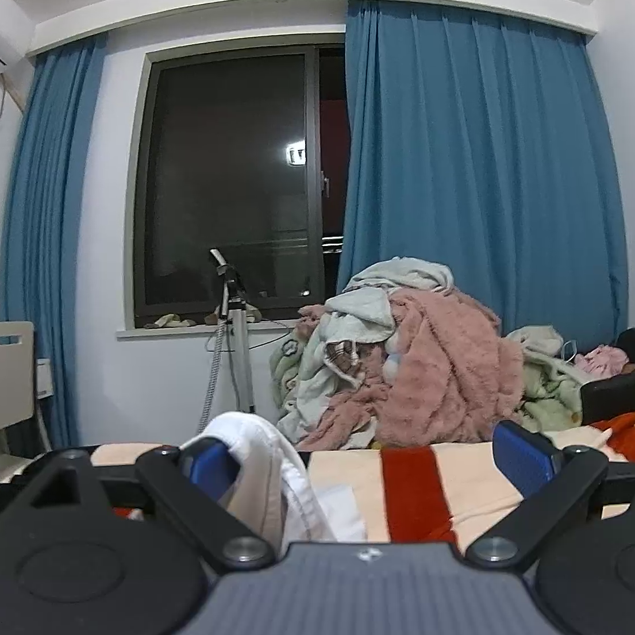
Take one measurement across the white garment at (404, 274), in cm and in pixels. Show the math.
Physical size ~ 36.2 cm
Opposite edges: (356, 274), (452, 275)
Size in the image = sqrt((452 - 356)**2 + (275 - 274)**2) = 96 px
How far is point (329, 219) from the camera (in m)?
1.951
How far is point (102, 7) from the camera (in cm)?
143.0
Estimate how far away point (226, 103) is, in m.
1.862
